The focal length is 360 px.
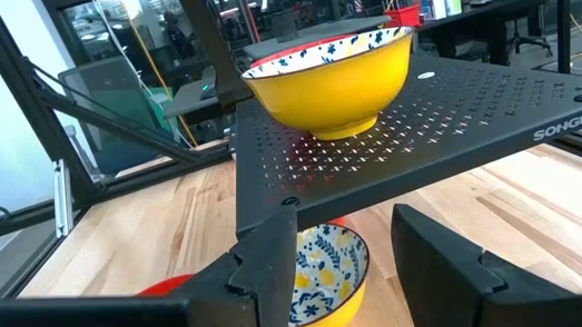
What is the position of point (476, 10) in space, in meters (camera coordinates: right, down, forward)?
(1.148, -0.946, 2.149)

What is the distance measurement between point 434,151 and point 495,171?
0.940 feet

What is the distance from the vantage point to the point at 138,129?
749 mm

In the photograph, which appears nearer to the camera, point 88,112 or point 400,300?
point 400,300

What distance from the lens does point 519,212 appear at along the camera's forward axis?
34.6 centimetres

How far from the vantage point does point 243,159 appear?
0.860 feet

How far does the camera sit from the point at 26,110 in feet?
2.239

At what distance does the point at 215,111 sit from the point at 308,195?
997mm

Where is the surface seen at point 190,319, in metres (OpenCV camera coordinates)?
(-0.010, 0.016, 0.038)

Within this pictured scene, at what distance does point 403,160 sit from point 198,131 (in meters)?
1.040

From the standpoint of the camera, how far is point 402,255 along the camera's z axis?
0.093m

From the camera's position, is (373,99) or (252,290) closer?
(252,290)

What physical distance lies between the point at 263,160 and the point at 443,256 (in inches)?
7.29

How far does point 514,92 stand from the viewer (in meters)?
0.225

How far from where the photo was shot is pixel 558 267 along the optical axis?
276 mm

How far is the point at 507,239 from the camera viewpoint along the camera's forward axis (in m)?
0.319

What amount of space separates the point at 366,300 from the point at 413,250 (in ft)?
0.815

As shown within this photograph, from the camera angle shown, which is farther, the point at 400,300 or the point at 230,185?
the point at 230,185

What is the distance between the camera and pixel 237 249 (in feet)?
0.253

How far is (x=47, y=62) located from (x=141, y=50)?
0.699 meters

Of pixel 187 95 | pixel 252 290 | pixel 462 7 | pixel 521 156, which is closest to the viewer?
pixel 252 290

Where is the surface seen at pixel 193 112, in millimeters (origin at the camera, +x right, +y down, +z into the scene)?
(-301, -157, 1130)

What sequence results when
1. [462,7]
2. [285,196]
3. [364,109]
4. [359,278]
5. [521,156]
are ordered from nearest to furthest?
[285,196] < [364,109] < [359,278] < [521,156] < [462,7]
